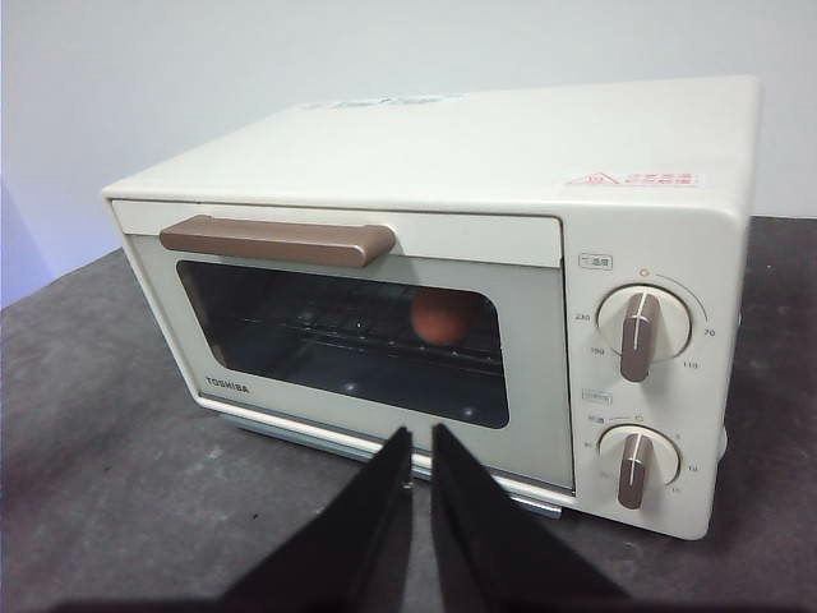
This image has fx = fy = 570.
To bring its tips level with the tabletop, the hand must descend 8.0 in.
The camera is 11.4 in above the tabletop.
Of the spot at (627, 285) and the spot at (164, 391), the spot at (164, 391) is lower.
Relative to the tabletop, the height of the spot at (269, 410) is 1.4 in.
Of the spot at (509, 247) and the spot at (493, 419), the spot at (493, 419) is lower.
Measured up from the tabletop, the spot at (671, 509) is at 1.8 in.
